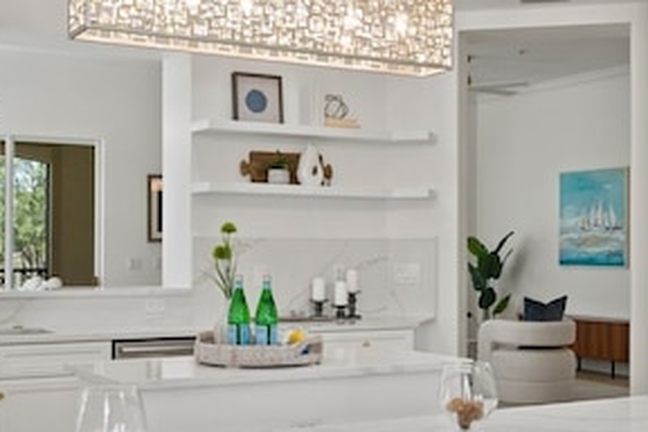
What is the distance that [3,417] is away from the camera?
440cm

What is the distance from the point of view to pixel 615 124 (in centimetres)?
923

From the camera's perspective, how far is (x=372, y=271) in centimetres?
564

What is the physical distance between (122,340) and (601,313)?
5.79m

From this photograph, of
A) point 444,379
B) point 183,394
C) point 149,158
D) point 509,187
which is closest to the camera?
point 444,379

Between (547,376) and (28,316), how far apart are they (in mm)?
3933

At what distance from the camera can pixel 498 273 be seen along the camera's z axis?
10133 millimetres

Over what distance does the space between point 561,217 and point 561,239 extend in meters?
0.22

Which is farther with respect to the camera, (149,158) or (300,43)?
(149,158)

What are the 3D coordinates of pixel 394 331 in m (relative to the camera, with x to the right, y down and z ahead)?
(0.36, 0.59, 5.24)

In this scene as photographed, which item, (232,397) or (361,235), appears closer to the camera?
(232,397)

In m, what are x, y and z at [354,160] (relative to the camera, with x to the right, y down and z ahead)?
(0.17, -0.30, 5.60)

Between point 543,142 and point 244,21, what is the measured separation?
7.39 meters

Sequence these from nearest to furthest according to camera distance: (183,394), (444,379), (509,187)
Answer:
1. (444,379)
2. (183,394)
3. (509,187)

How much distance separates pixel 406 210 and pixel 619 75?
14.0 ft

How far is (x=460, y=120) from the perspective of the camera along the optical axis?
5.60 m

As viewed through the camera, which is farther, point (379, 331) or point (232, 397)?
point (379, 331)

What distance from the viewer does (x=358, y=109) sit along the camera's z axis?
18.5 feet

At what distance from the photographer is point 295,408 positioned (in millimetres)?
3196

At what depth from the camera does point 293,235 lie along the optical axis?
5494mm

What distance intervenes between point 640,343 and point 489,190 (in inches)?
219

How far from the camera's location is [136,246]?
886 cm

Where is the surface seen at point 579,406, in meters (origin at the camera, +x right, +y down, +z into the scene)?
(0.61, 0.45, 2.41)
